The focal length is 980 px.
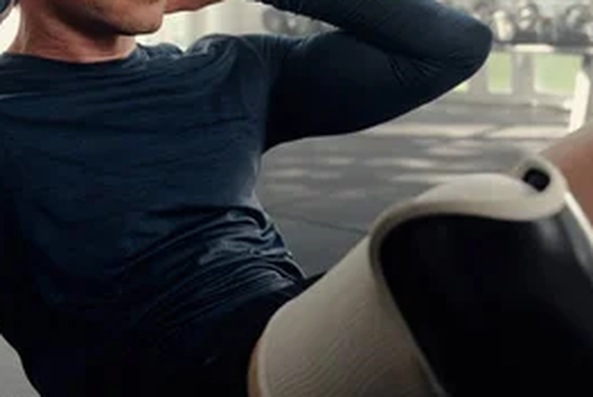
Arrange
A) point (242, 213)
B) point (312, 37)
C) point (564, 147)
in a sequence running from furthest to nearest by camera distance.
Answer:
1. point (312, 37)
2. point (242, 213)
3. point (564, 147)

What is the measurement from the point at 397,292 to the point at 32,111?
1.51 ft

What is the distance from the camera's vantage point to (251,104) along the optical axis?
3.17ft

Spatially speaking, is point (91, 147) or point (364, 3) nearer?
point (91, 147)

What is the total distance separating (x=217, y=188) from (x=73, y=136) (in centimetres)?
13

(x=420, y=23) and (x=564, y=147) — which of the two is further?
(x=420, y=23)

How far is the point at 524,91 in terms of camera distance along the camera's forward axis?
4.74 m

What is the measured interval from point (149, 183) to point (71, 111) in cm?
10

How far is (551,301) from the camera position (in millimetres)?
487

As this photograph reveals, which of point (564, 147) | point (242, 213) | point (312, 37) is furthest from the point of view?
point (312, 37)

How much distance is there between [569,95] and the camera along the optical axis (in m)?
4.64

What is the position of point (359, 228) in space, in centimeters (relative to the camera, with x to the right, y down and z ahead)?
(16, 8, 248)

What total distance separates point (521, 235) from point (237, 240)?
407mm

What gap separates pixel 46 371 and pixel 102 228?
0.41 feet

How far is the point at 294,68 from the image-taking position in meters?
1.03

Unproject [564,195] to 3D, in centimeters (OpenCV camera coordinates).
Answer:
(14, 0, 51)

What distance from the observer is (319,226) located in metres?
2.53

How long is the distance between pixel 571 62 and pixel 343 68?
17.1 ft

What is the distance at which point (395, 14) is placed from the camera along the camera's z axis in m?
1.03

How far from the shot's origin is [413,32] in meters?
1.03

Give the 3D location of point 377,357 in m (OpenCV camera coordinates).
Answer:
(0.04, 0.09, 0.54)

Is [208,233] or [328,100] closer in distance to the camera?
[208,233]

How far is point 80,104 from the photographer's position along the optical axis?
0.88 meters
